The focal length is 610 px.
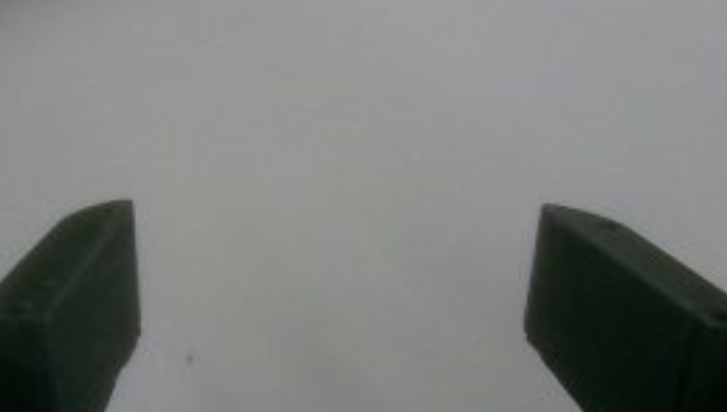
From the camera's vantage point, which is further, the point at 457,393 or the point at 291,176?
the point at 291,176

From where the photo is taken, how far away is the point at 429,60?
298mm

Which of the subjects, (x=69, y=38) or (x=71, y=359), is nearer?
(x=71, y=359)

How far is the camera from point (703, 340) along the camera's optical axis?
0.239ft

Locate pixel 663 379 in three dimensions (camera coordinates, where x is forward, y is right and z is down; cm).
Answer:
(7.7, 3.4, 2.0)

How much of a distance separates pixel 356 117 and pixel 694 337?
0.679ft

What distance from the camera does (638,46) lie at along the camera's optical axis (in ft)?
1.051

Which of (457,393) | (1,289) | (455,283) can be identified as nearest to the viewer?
(1,289)

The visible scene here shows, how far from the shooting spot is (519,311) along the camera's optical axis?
0.217 m

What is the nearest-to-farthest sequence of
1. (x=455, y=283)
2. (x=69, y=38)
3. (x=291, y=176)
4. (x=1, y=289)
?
(x=1, y=289) → (x=455, y=283) → (x=291, y=176) → (x=69, y=38)

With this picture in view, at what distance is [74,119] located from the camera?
0.251 meters

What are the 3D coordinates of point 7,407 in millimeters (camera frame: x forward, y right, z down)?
(63, -40, 23)

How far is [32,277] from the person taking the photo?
7.0cm

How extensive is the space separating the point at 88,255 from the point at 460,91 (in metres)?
0.232

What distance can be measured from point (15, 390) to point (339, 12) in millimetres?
282

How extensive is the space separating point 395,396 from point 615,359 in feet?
0.385

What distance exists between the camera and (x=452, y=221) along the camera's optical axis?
9.39 inches

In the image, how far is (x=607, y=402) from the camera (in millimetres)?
87

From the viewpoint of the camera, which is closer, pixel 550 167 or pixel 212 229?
pixel 212 229

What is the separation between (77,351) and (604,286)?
0.069 metres

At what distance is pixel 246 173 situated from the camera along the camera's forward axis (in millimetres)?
242

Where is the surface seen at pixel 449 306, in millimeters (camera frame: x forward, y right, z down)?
(216, 28, 34)

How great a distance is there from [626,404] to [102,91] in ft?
0.811
